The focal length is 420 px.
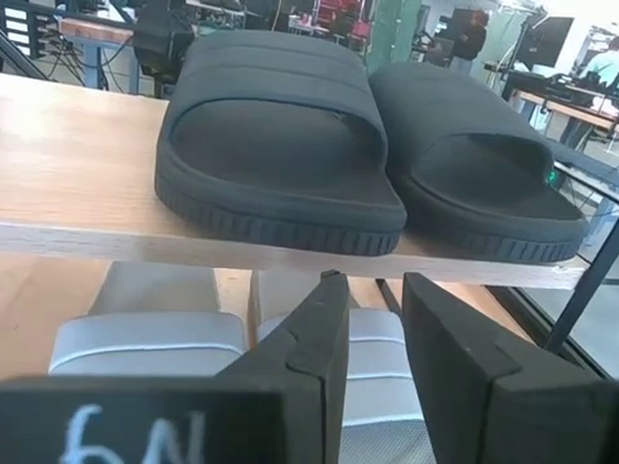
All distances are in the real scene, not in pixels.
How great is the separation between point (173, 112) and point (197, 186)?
0.105ft

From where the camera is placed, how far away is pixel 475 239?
159 mm

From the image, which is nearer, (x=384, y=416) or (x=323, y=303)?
(x=323, y=303)

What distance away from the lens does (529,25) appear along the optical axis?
274.7 cm

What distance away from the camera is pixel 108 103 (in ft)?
0.842

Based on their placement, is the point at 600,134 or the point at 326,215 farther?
the point at 600,134

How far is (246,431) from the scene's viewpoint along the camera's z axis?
0.037 meters

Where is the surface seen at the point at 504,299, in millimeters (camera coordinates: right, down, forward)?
(199, 69, 419)

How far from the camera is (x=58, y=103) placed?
23.9cm

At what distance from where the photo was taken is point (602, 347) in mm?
1580

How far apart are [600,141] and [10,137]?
9.663 feet

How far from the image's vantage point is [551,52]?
2.621m

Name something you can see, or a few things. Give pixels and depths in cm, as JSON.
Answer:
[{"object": "plank", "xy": [48, 193], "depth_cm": 15.3}]

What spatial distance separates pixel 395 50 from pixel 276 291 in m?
0.382

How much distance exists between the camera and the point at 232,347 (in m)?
0.223

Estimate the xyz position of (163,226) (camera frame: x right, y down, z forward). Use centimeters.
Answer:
(-5.1, -0.2, 14.8)

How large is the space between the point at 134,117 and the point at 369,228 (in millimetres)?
168

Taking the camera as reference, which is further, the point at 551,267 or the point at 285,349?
the point at 551,267
